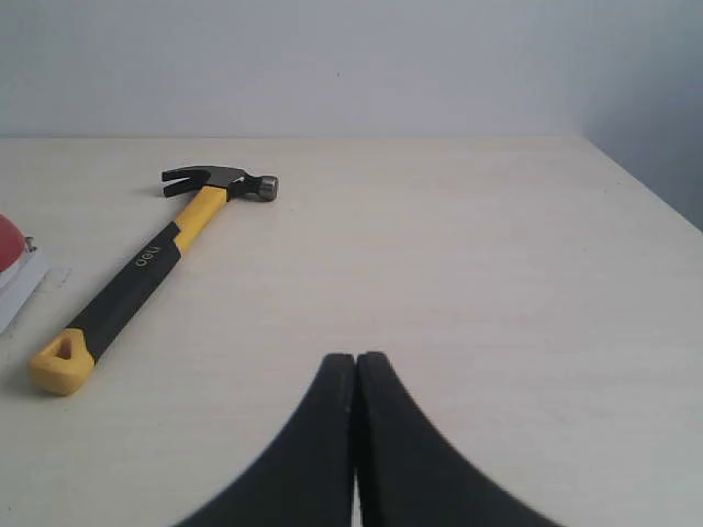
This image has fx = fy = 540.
Next, the distance between the surface at [586, 315] and the hammer at [144, 276]. Tell me briefly. Estimated: 33.1 centimetres.
Next, the distance between the surface at [462, 163] and the surface at [280, 472]. Tell me briefly. Estimated: 59.3 centimetres.
Next, the distance between the surface at [695, 449] and the surface at [653, 401]. Tell me briefly. Estimated: 3.7 centimetres.
Next, the distance between the surface at [625, 238] and the surface at [59, 445]. Tell me briefly. Estimated: 48.2 centimetres.
What distance is the surface at [280, 472] from the camera at? Tell me briefly. Roughly 7.2 centimetres from the viewpoint.
Between the surface at [462, 163] and the hammer at [144, 276], which is nearer the lens? Answer in a sentence. The hammer at [144, 276] is nearer the lens.
Distance of the surface at [59, 445] from the lens? Answer in a sentence. The surface at [59, 445] sits about 30.5 centimetres away.
